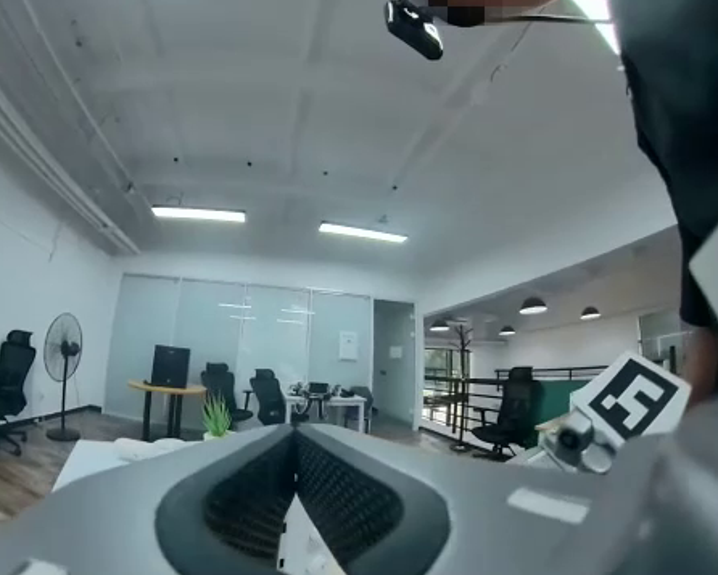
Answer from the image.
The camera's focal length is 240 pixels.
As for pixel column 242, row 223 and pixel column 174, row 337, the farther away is pixel column 242, row 223.
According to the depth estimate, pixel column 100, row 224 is 6.7 ft from the camera.
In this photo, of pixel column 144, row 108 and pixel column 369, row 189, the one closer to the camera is pixel column 144, row 108.
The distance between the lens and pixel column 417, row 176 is 11.7 ft.
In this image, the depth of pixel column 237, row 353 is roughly 10.8 ft.
